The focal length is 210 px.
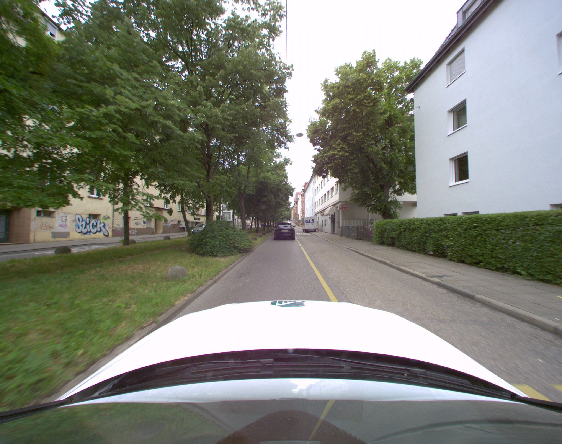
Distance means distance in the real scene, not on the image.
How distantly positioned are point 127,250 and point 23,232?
44.5ft

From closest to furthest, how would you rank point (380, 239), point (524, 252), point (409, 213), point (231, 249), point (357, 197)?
point (524, 252)
point (231, 249)
point (380, 239)
point (357, 197)
point (409, 213)

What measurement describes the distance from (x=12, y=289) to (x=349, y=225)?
25.5 meters

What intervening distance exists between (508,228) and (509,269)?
45.2 inches

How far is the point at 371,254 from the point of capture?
998 cm

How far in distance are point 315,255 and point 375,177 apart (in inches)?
464

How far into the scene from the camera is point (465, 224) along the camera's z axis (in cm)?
736

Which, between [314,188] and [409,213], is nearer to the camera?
[409,213]

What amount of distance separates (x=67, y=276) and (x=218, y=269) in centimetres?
318

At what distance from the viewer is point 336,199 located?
26456 millimetres

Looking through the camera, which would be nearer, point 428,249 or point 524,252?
point 524,252

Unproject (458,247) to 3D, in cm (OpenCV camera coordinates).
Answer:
(627, 96, 761)

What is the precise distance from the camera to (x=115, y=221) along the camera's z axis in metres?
22.7

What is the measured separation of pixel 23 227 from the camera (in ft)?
49.3

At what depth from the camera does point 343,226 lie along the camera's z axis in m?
25.7

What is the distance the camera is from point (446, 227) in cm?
829

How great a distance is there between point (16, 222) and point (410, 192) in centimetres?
3168

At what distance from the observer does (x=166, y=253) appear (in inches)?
329

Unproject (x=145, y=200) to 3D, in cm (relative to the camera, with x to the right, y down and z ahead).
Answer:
(-411, -60, 618)

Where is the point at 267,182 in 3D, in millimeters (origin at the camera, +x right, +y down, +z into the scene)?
(-1874, -4004, 22076)

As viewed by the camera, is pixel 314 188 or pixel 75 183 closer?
pixel 75 183

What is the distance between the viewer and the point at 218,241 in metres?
8.85

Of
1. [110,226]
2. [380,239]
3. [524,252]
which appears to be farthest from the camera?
[110,226]
